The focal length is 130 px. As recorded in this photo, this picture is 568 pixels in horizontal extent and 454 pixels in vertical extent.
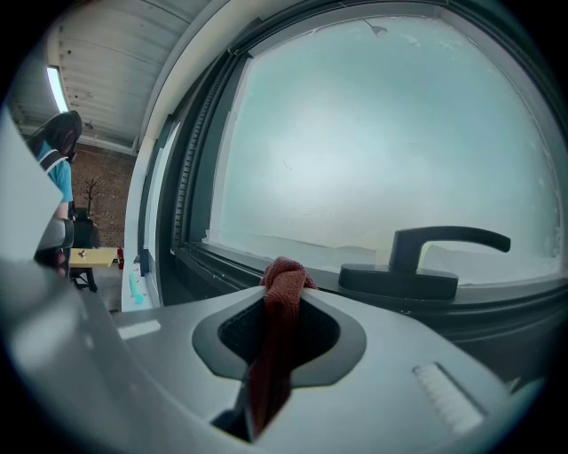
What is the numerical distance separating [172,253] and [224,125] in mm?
382

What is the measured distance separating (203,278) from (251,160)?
0.778 ft

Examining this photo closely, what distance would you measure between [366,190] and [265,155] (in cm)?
18.7

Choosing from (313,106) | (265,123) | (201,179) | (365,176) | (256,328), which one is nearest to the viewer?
(256,328)

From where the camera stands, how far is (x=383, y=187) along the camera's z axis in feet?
0.457

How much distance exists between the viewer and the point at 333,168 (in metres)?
0.174

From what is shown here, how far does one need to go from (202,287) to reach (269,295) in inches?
7.45

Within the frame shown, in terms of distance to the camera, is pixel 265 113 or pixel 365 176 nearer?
pixel 365 176

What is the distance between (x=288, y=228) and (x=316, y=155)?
11.9 centimetres

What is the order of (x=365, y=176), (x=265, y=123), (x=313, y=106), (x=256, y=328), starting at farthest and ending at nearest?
(x=265, y=123) > (x=313, y=106) > (x=365, y=176) > (x=256, y=328)

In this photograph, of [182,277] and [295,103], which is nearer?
[295,103]

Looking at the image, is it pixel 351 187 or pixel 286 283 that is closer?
pixel 286 283

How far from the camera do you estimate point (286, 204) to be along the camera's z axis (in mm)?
209

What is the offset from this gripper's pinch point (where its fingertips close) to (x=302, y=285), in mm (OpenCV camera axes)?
(20, -5, -13)

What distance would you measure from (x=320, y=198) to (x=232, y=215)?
0.620 feet

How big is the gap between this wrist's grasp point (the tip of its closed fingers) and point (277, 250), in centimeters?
10.4

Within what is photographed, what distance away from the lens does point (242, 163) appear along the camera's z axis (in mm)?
275

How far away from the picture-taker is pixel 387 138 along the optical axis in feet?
0.445

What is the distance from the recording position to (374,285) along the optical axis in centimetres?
10.2

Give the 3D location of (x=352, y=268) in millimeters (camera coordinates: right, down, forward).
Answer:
(68, 47, 120)

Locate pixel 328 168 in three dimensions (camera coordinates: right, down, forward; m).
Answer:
(0.063, -0.076, 0.177)

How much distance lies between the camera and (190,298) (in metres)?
0.239

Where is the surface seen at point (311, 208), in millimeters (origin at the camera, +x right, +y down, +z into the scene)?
(38, -18, 187)

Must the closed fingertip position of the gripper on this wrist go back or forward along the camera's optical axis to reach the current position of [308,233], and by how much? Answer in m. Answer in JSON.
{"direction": "forward", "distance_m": 0.079}

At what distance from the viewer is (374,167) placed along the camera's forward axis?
0.146m

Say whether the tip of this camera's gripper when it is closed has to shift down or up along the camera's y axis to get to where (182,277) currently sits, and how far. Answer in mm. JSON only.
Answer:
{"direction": "down", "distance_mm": 84}

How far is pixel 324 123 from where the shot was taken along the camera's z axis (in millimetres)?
183
